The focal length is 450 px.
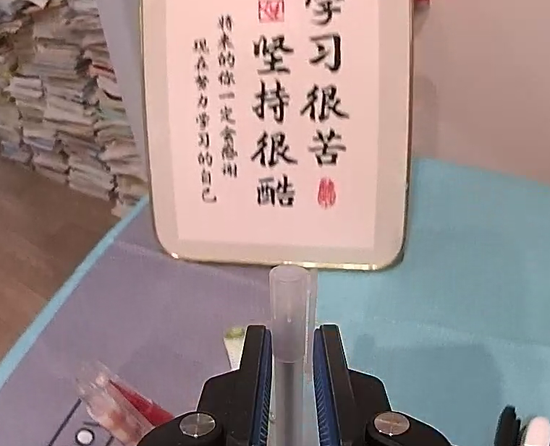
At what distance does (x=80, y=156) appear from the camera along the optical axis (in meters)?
1.216

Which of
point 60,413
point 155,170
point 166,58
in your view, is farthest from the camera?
point 155,170

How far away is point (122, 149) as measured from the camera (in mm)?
1061

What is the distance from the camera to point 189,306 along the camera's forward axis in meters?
0.322

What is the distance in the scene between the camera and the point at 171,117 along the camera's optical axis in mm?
317

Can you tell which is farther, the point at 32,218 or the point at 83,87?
the point at 32,218

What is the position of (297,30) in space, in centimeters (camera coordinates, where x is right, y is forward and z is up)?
(1.5, 28.1, 13.0)

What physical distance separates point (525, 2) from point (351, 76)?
328 millimetres

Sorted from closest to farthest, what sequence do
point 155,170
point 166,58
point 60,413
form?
point 60,413, point 166,58, point 155,170

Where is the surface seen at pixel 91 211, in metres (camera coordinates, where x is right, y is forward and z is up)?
(-0.548, 1.256, 0.034)

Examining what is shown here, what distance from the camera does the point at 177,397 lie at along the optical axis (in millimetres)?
269

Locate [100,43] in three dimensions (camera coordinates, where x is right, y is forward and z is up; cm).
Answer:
(-38.3, 86.6, 39.0)

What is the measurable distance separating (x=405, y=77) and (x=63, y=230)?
3.859 feet

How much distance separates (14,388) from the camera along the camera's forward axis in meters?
0.275

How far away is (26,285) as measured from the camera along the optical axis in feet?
3.506

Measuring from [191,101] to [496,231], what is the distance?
0.872 feet

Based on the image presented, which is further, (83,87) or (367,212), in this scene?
(83,87)

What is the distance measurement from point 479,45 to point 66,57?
0.923 m

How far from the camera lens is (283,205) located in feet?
1.056

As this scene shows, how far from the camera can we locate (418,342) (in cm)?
27.9

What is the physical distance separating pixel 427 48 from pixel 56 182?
1284 mm

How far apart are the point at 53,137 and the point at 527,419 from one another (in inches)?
54.11

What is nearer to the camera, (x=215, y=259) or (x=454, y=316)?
(x=454, y=316)
